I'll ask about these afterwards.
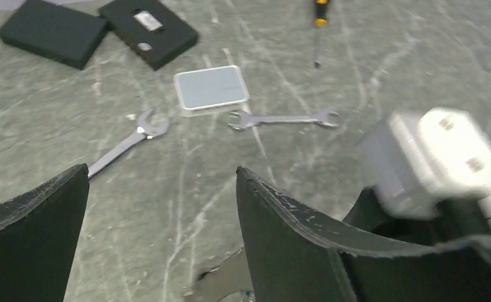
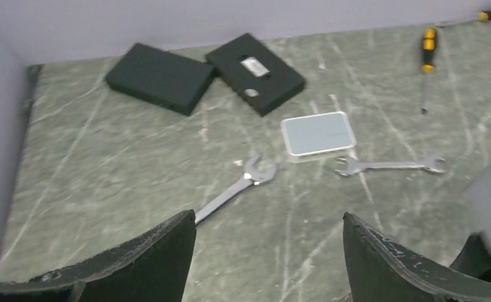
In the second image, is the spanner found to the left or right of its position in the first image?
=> right
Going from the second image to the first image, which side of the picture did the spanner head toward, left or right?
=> left
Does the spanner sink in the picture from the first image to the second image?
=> yes
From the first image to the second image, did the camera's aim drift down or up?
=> up
